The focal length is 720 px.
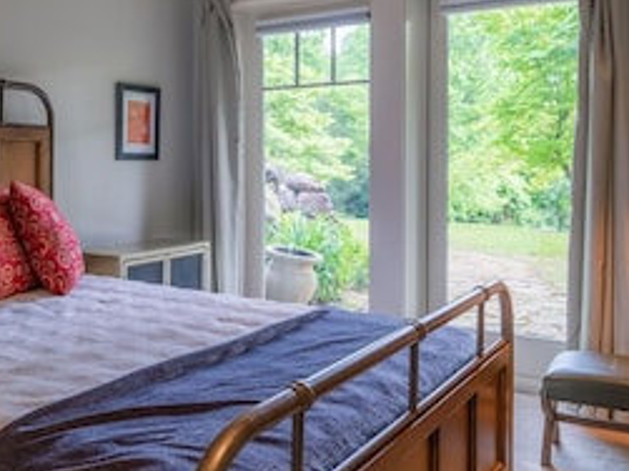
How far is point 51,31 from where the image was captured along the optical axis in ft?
12.0

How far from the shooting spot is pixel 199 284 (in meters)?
4.25

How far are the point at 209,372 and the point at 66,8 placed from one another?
273cm

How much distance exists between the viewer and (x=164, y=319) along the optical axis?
2337 millimetres

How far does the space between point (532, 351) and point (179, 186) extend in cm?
231

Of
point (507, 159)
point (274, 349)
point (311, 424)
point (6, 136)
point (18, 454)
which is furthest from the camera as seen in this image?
point (507, 159)

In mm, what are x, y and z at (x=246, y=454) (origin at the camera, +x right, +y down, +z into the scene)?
(-131, 394, 1319)

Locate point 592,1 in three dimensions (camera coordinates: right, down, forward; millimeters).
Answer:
(1271, -1107, 3529)

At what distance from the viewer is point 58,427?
1359 millimetres

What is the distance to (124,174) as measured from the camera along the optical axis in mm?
4212

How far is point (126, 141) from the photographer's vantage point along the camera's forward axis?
4.19 m

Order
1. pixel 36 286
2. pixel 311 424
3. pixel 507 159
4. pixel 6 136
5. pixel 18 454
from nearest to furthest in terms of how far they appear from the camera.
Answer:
pixel 18 454
pixel 311 424
pixel 36 286
pixel 6 136
pixel 507 159

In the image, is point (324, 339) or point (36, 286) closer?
point (324, 339)

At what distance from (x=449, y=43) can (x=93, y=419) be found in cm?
336

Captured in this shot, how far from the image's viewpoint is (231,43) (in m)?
4.47

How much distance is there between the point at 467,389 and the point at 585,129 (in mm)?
1938

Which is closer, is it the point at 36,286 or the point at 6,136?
the point at 36,286

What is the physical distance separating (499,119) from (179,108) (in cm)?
197

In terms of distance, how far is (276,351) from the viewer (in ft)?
6.61

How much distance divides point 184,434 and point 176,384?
13.4 inches

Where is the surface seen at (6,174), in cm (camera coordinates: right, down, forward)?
(-152, -30, 333)

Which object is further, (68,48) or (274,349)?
(68,48)

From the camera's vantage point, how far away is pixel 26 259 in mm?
2682
